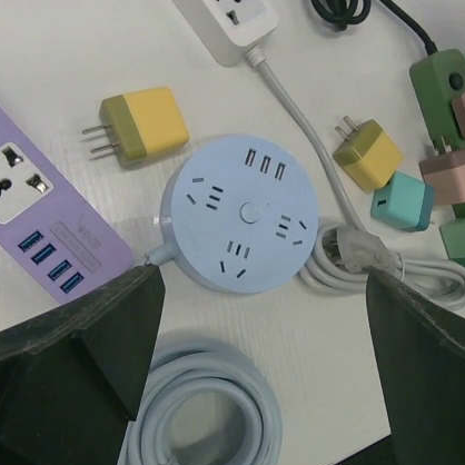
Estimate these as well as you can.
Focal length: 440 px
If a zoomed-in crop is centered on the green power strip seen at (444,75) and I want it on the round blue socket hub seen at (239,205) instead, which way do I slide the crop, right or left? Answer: left
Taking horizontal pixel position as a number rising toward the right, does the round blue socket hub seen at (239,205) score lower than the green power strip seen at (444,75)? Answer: yes
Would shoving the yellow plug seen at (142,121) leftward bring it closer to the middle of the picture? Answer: no
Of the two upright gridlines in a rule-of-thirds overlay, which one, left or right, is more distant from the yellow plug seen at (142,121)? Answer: right
